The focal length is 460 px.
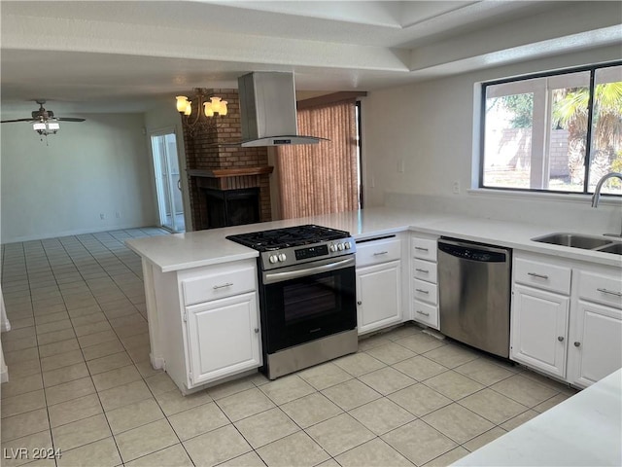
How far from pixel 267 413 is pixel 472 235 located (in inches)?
69.2

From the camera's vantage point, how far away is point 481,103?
12.4ft

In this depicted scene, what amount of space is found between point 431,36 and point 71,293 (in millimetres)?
4524

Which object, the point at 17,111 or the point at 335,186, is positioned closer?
the point at 335,186

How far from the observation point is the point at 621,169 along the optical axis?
2.97 m

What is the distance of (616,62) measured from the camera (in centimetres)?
286

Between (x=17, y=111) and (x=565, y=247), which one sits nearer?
(x=565, y=247)

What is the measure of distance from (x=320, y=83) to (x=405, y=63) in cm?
80

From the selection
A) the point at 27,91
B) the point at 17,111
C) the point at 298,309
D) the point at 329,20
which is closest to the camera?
the point at 329,20

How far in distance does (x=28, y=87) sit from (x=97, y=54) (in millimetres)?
2469

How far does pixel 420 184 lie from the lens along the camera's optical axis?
434 cm

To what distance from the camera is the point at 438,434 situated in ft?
7.88

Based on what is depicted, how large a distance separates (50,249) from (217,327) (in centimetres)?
609

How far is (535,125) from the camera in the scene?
3.49 m

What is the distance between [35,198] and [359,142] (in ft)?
21.9

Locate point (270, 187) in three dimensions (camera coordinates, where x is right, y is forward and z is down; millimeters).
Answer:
(-545, 6156, -624)

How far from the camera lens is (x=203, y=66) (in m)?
2.93

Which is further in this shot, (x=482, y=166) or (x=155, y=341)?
(x=482, y=166)

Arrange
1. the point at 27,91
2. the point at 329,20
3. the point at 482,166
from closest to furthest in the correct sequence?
the point at 329,20 < the point at 482,166 < the point at 27,91

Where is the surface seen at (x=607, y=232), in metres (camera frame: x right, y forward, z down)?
(1.93, 2.97, -0.01)

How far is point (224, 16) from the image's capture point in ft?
7.82

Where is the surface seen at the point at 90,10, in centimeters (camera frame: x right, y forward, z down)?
(-105, 218, -107)

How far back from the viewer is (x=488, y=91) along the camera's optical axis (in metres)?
3.73
